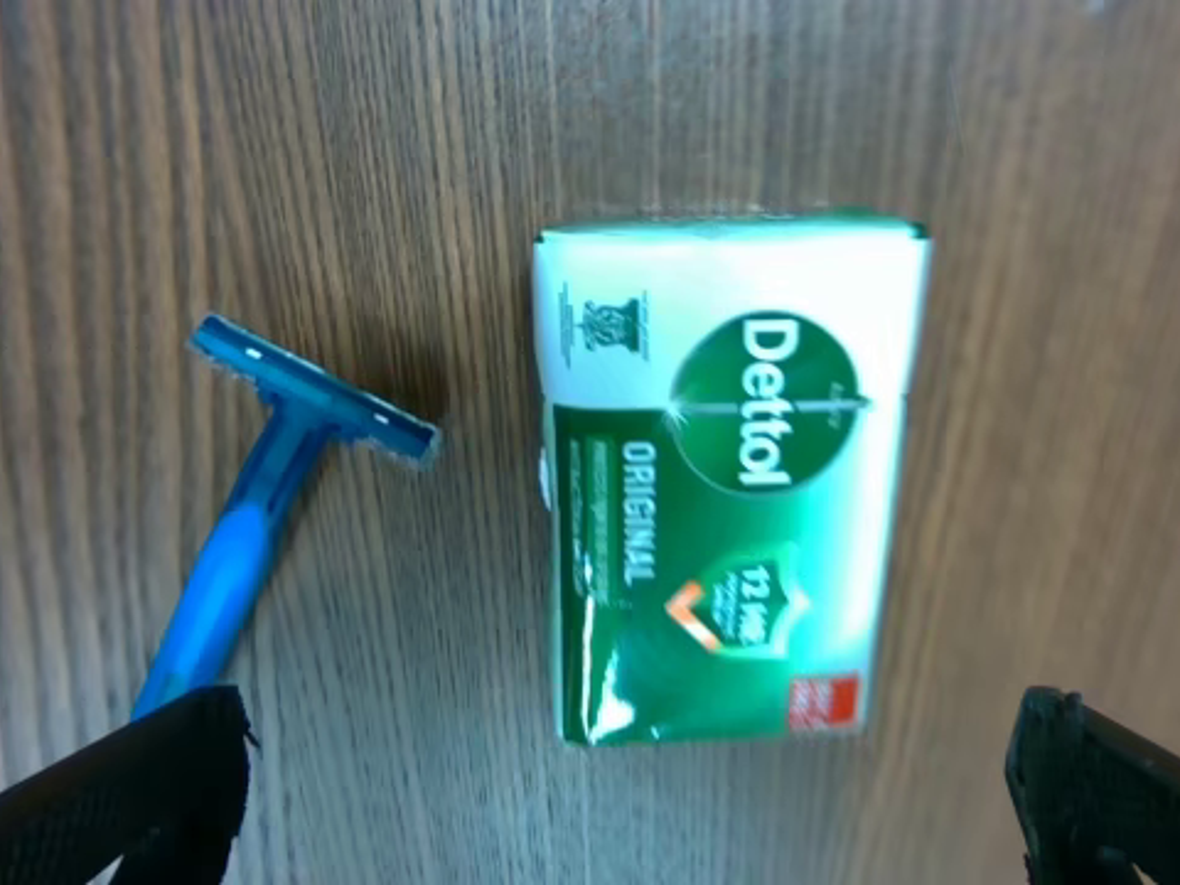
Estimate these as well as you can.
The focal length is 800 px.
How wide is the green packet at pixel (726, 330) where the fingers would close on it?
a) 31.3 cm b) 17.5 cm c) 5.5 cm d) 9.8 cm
c
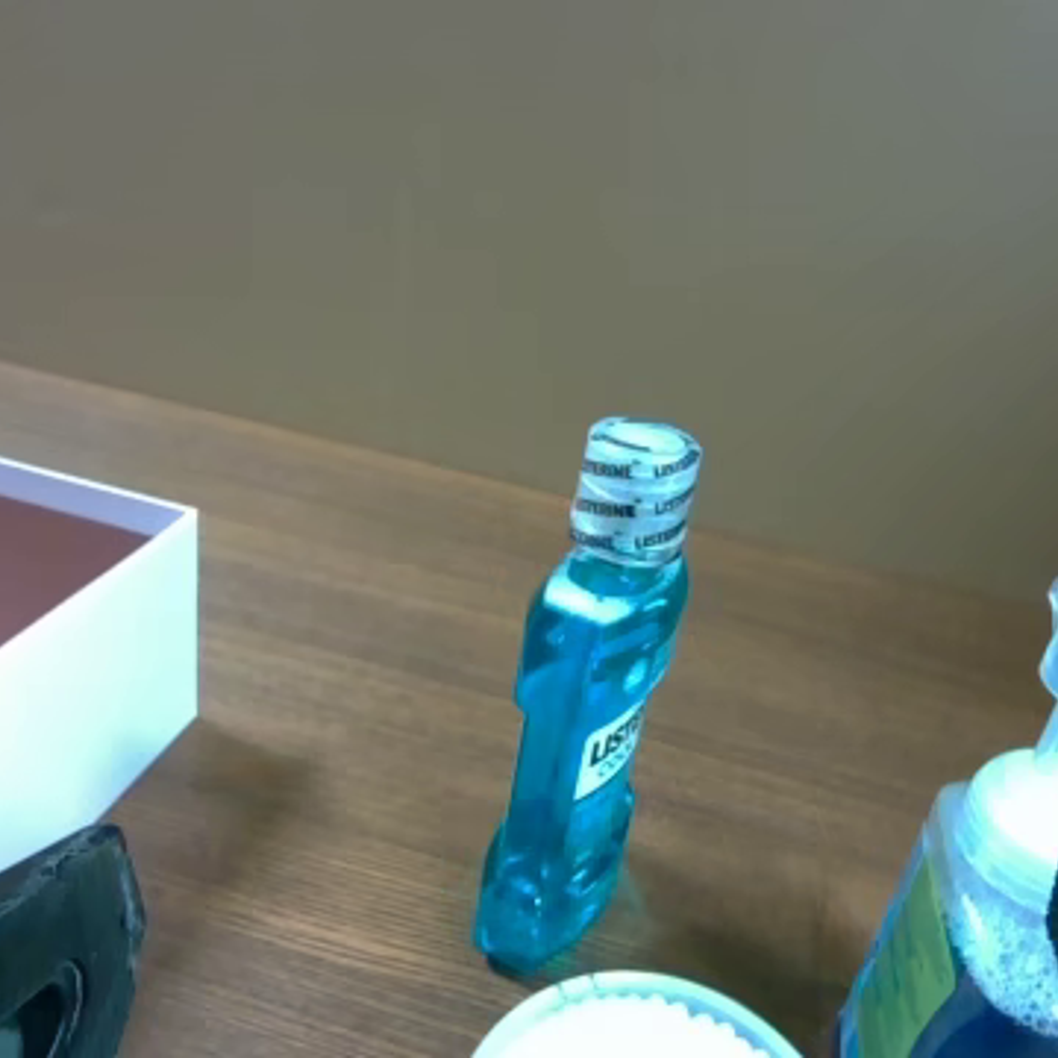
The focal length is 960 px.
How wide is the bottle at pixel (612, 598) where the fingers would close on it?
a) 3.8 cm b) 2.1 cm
a
